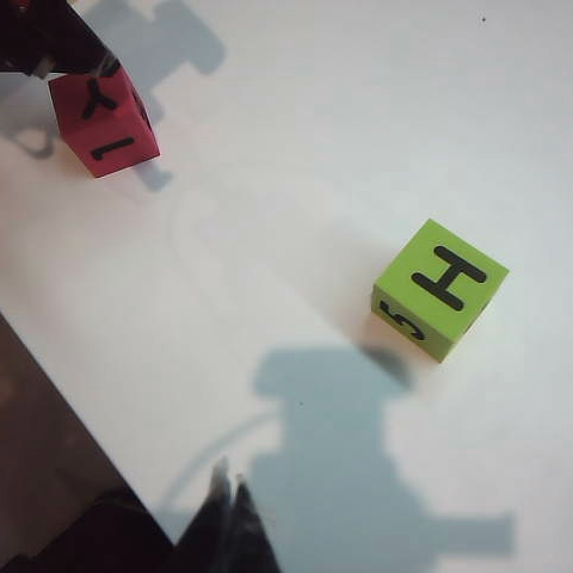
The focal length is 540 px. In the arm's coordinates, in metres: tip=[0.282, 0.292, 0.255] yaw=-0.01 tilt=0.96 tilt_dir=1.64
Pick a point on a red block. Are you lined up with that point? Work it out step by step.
Red block: at (104, 125)
Spot straight below the gripper: (312, 513)
Error right in the picture ≈ -0.132 m
Error up in the picture ≈ 0.229 m
Picture right, in the arm's axes = (cos(yaw), sin(yaw)) = (cos(-0.01), sin(-0.01)) = (1.000, -0.010)
Picture up, in the arm's axes = (-sin(yaw), cos(yaw)) = (0.010, 1.000)
Move = error right × picture right + error up × picture up = -0.132 × (1.000, -0.010) + 0.229 × (0.010, 1.000) = (-0.130, 0.230) m
Target = tip + move = (0.282, 0.292) + (-0.130, 0.230) = (0.152, 0.522) m
Distance to move = √((-0.130)² + 0.230²) = 0.264 m
Lined up (within 0.02 m)? 0.264 ≥ 0.02, so no
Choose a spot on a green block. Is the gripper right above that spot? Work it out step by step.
Green block: at (438, 283)
Spot straight below the gripper: (312, 513)
Error right in the picture ≈ 0.071 m
Error up in the picture ≈ 0.113 m
Picture right, in the arm's axes = (cos(yaw), sin(yaw)) = (cos(-0.01), sin(-0.01)) = (1.000, -0.010)
Picture up, in the arm's axes = (-sin(yaw), cos(yaw)) = (0.010, 1.000)
Move = error right × picture right + error up × picture up = 0.071 × (1.000, -0.010) + 0.113 × (0.010, 1.000) = (0.072, 0.112) m
Target = tip + move = (0.282, 0.292) + (0.072, 0.112) = (0.354, 0.404) m
Distance to move = √(0.072² + 0.112²) = 0.133 m
Lined up (within 0.02 m)? 0.133 ≥ 0.02, so no
